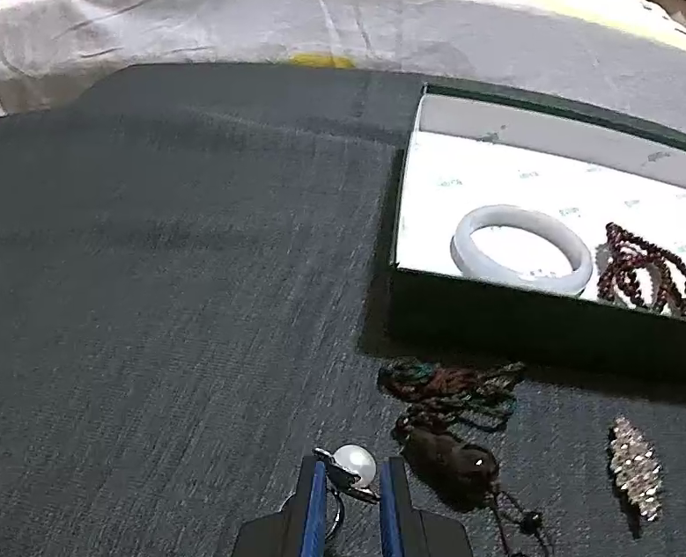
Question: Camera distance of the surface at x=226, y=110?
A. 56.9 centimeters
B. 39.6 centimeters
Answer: B

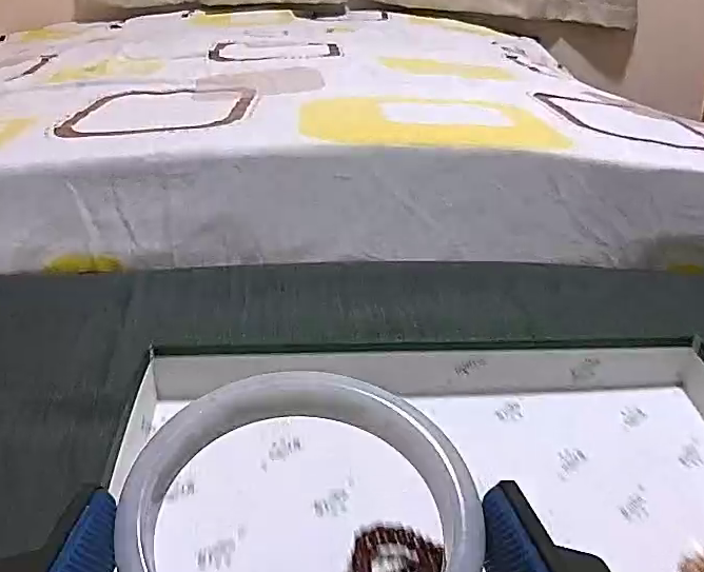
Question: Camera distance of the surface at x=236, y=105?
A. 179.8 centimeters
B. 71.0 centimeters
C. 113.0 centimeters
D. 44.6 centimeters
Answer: B

